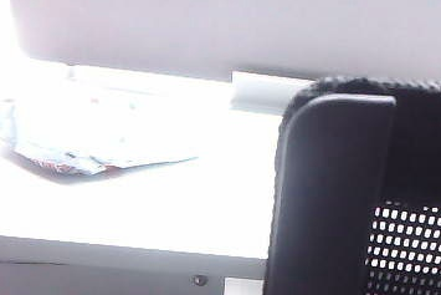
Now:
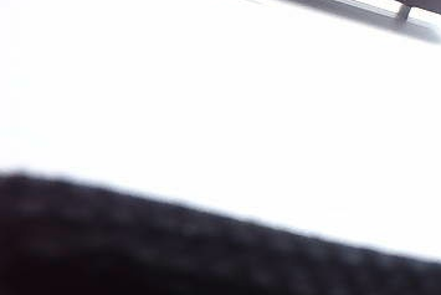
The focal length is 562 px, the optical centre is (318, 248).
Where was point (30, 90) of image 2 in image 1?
[249, 186]
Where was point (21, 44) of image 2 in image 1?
[241, 164]
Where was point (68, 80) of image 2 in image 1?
[271, 180]
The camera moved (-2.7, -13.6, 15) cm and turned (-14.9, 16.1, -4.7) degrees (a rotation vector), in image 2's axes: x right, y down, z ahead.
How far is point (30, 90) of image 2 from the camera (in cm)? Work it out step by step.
In image 1: (249, 186)
Lens distortion: small
Without the rotation = (249, 186) rotated by (14.9, -16.1, 4.7) degrees = (79, 4)
Shift in y = 4 − 90 = -86 px
Pixels from centre = 4 − 248 = -244 px
Depth = (focal length × move down − pixels from centre × move ahead) ÷ shift = (562 × (-13.6) − (-244) × 15) ÷ (-86) = (-7643.2 − (-3660)) ÷ (-86) = -3983.2 ÷ (-86) = 46.3 cm
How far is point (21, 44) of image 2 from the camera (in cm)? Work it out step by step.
In image 1: (241, 164)
Lens distortion: small
Without the rotation = (241, 164) rotated by (14.9, -16.1, 4.7) degrees = (69, -25)
Shift in y = -25 − 44 = -69 px
Pixels from centre = -25 − 248 = -273 px
Depth = (focal length × move down − pixels from centre × move ahead) ÷ shift = (562 × (-13.6) − (-273) × 15) ÷ (-69) = (-7643.2 − (-4095)) ÷ (-69) = -3548.2 ÷ (-69) = 51.4 cm
